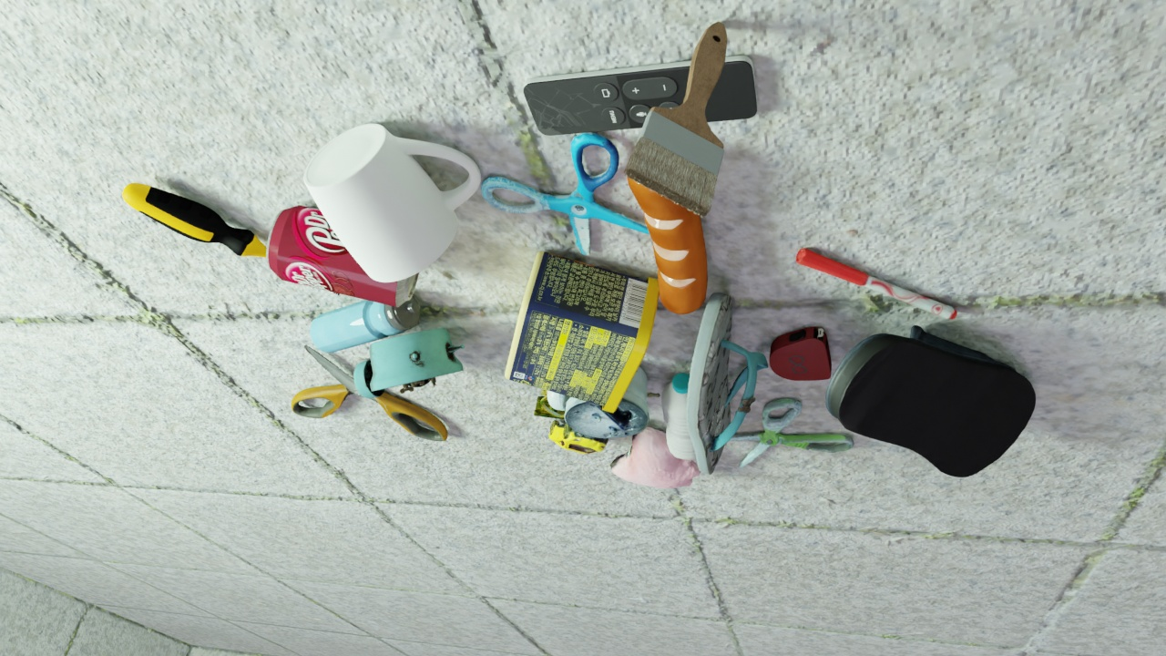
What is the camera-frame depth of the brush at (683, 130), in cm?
44.0
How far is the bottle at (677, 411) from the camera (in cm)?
84.1
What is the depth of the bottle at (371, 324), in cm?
79.3
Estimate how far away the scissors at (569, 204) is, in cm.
61.6
